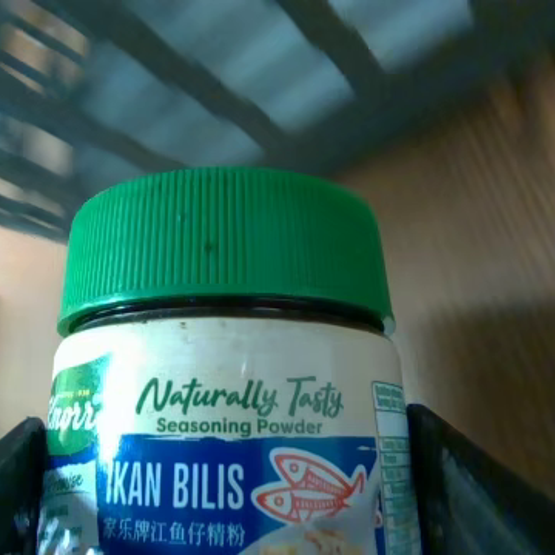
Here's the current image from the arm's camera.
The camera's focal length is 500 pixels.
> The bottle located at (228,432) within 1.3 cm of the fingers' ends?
Nope.
